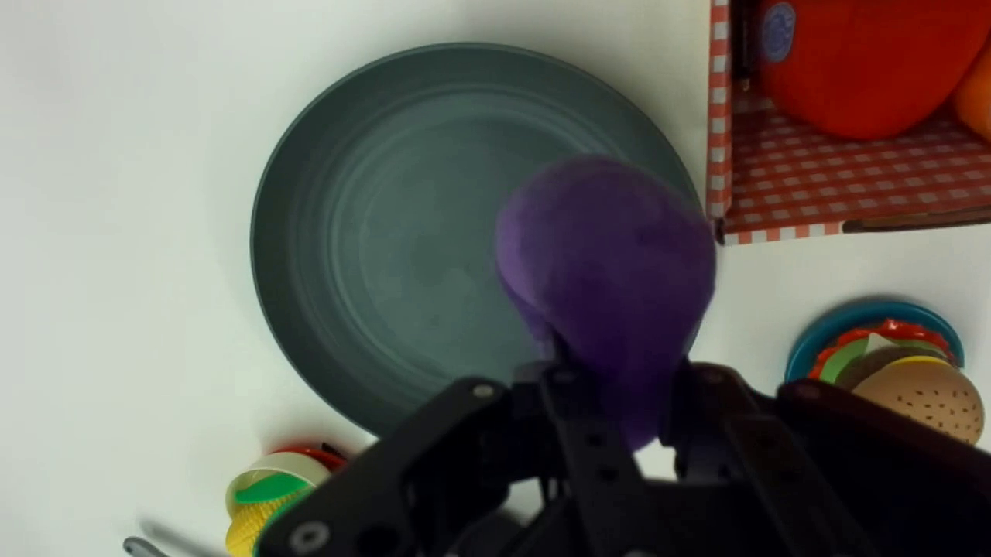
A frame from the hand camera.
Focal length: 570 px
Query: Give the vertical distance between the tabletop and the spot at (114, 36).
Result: 0.0 centimeters
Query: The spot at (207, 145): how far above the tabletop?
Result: 0.0 centimeters
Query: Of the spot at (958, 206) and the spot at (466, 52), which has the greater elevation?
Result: the spot at (958, 206)
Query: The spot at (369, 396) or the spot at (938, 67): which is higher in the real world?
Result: the spot at (938, 67)
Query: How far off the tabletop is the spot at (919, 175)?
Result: 7.4 centimeters
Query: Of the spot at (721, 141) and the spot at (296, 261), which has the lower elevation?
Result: the spot at (296, 261)
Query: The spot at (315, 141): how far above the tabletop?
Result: 2.2 centimeters
